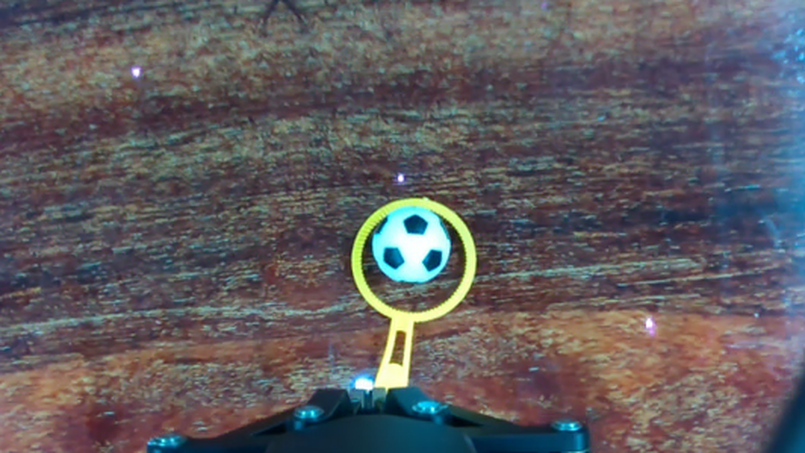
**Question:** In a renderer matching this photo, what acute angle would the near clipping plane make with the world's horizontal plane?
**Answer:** 5 deg

